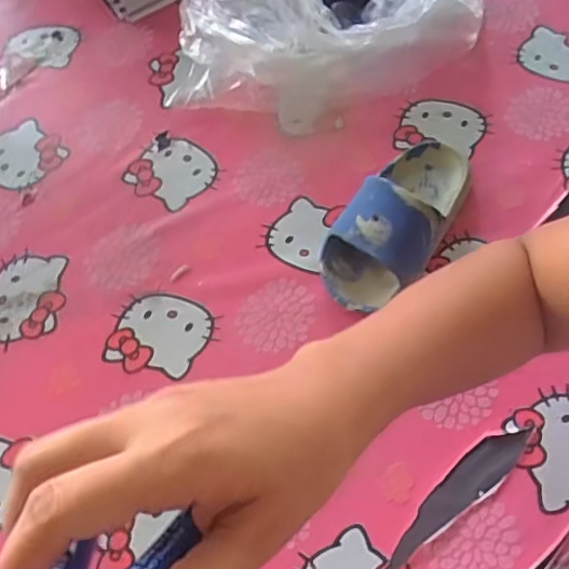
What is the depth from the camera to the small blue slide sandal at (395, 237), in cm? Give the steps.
Edge pixels: (451, 147), (338, 303)
True span across the view ~ 16.0 cm
Apparent span = sqrt((451 - 338)**2 + (303 - 147)**2) = 193 px
Focal length ~ 610 px
Depth = focal length * true span / apparent span = 610 * 16.0 / 193 = 50.6 cm
